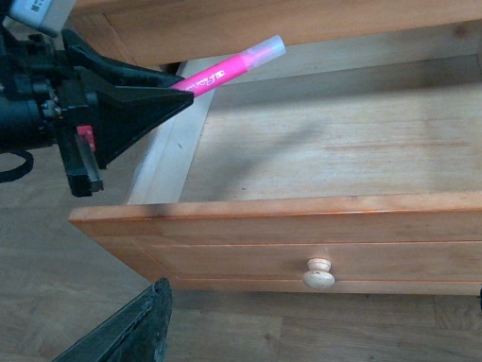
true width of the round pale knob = 0.019 m.
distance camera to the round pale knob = 0.282 m.
